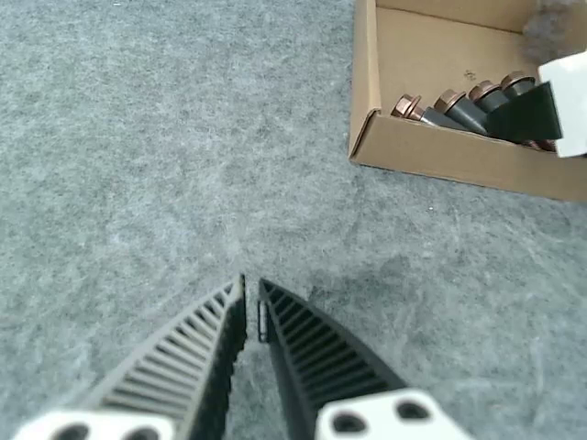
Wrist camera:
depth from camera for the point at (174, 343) Around 92 millimetres.
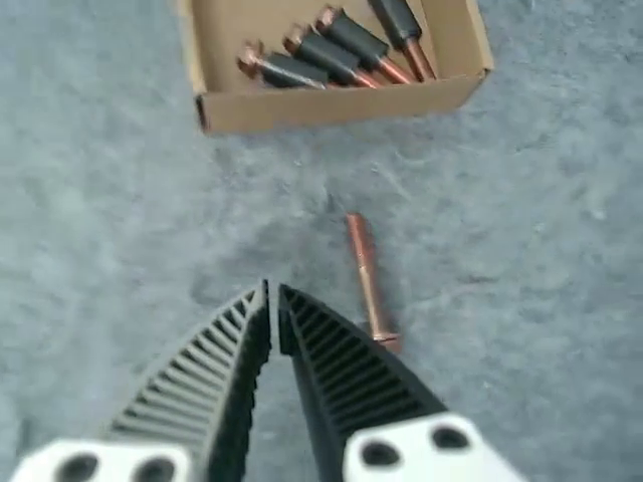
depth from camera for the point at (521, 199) Around 240 millimetres.
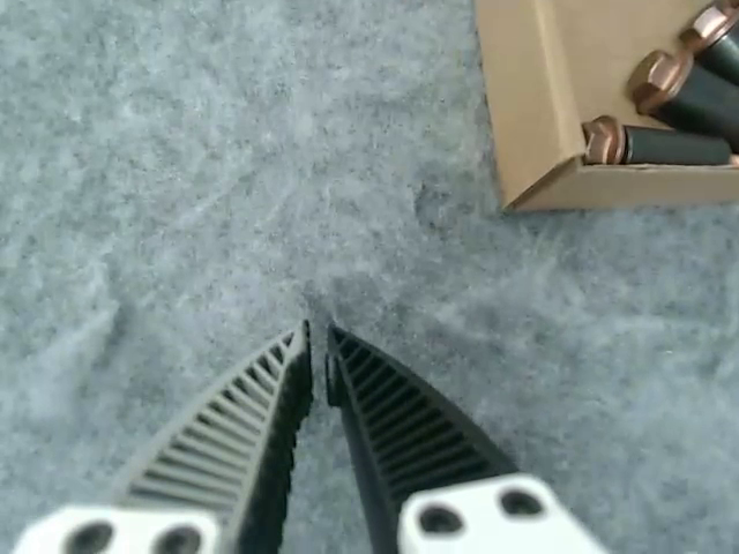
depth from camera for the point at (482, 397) Around 148 millimetres.
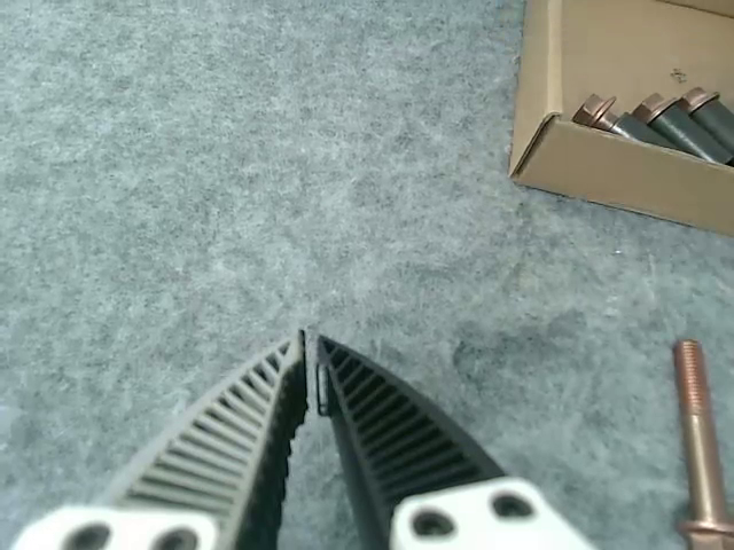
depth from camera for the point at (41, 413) Around 158 millimetres.
